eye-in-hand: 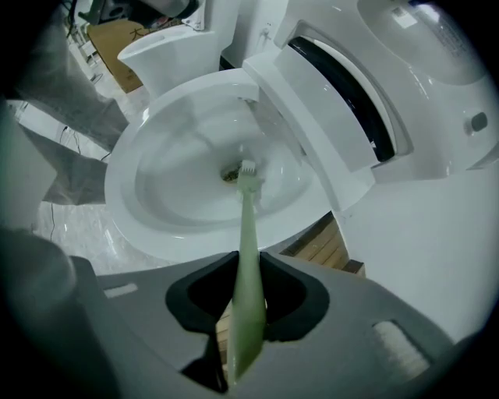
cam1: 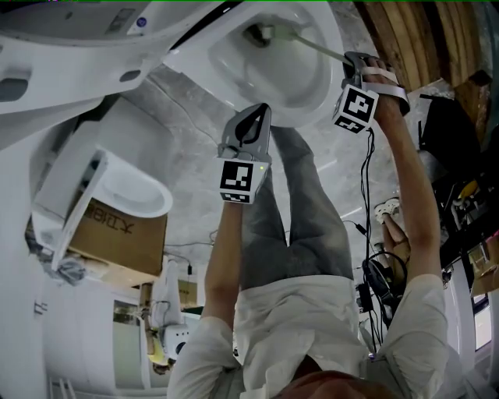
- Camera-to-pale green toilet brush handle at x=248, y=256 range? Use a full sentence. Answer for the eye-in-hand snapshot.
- The pale green toilet brush handle at x=248, y=256 lies at roughly 10.5 centimeters from the camera.
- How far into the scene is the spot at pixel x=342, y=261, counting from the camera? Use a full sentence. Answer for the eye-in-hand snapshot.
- The image puts the spot at pixel x=342, y=261 at a depth of 53.7 centimeters.
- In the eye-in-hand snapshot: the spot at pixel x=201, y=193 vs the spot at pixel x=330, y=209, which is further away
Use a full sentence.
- Between the spot at pixel x=201, y=193 and the spot at pixel x=330, y=209, the greater distance from the camera belongs to the spot at pixel x=201, y=193.
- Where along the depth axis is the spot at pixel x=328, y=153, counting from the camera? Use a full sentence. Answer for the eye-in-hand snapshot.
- The estimated depth of the spot at pixel x=328, y=153 from the camera is 17.7 centimeters.
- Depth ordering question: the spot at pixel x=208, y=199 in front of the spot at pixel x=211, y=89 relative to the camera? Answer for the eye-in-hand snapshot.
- nope
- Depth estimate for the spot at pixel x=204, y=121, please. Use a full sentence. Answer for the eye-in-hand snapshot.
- From where the picture was taken, the spot at pixel x=204, y=121 is about 27.7 centimeters away.
